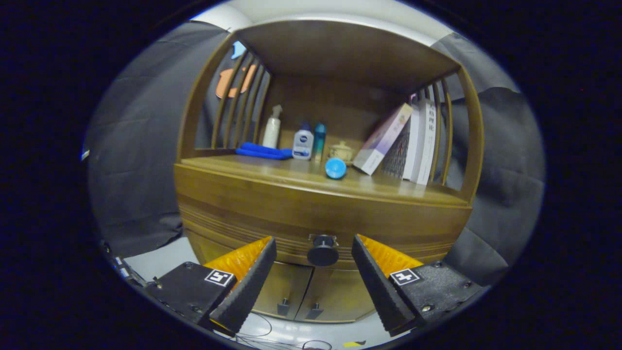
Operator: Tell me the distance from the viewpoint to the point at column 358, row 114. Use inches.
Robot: Around 19.0 inches
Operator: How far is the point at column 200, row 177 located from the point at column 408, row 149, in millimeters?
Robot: Around 441 millimeters
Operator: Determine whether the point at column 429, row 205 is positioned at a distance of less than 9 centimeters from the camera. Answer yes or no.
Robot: No
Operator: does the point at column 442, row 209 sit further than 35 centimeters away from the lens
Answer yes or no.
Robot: No
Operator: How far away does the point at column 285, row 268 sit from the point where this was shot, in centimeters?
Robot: Around 18.9 centimeters
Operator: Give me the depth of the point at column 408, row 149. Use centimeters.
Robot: Around 33.9 centimeters
